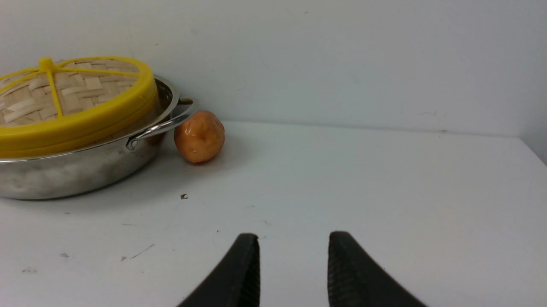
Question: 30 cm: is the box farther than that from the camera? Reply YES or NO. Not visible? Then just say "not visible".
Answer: not visible

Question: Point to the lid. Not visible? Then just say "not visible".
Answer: column 64, row 102

